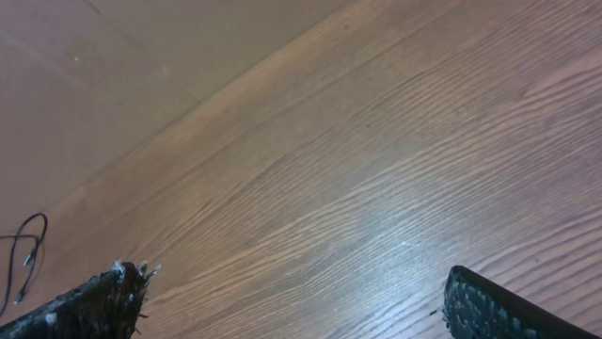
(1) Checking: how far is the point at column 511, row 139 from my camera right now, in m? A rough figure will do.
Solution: 0.40 meters
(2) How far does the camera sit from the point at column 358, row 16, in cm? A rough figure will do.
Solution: 60 centimeters
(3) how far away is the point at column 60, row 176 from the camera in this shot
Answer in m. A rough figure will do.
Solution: 0.73 meters
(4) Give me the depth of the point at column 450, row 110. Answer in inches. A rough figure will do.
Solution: 18 inches
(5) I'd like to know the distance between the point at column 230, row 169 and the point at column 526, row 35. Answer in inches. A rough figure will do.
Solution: 21 inches
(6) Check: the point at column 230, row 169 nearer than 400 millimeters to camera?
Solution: no
